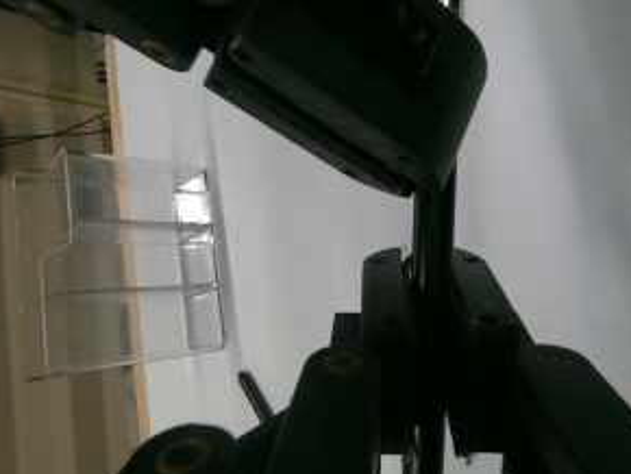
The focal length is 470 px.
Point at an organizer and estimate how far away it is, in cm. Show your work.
Position in the image: (120, 288)
Opposite edges: (106, 157), (127, 363)
Apparent span = √((127 − 106)² + (363 − 157)²) = 207 px
True span ≈ 12.3 cm
Distance from the camera = focal length × true span ÷ apparent span = 470 × 12.3 ÷ 207 = 27.9 cm
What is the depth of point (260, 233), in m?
0.28
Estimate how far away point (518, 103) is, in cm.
16.4
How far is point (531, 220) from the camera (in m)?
0.16
